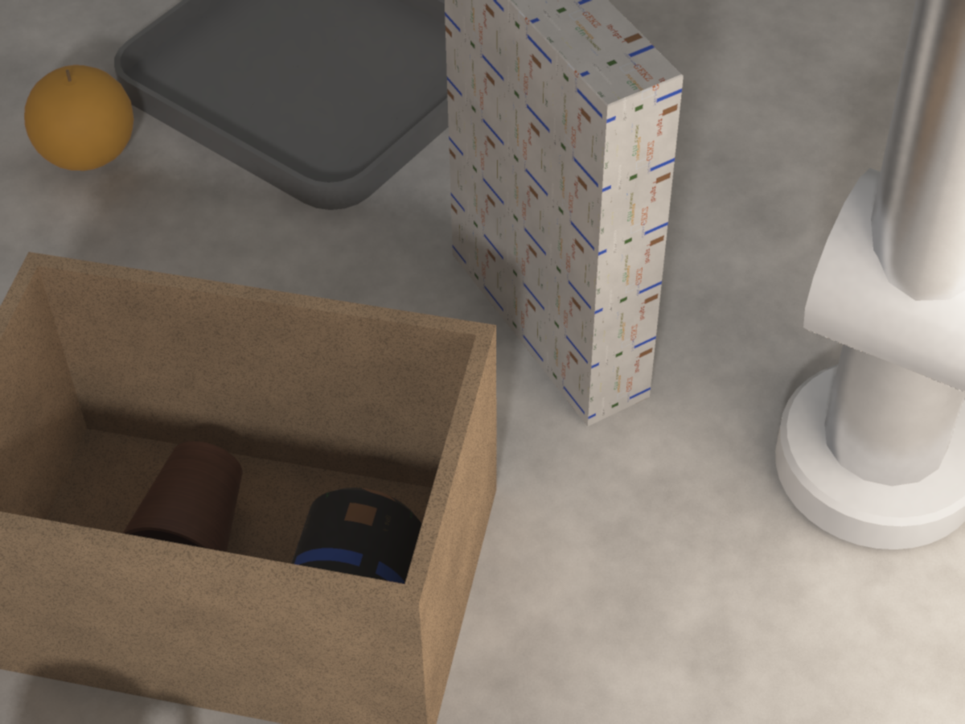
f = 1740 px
- Which one is more distant from the lens: the spot at pixel column 231, row 173 or the box at column 564, row 184?
- The spot at pixel column 231, row 173, I'd say.
- For this image, determine the depth of the cup at column 191, row 498. Round it.
- 43 inches from the camera.
- What distance is there between the spot at pixel column 108, row 295 and the tray at column 297, row 87? Round it.
- Close to 16 inches.
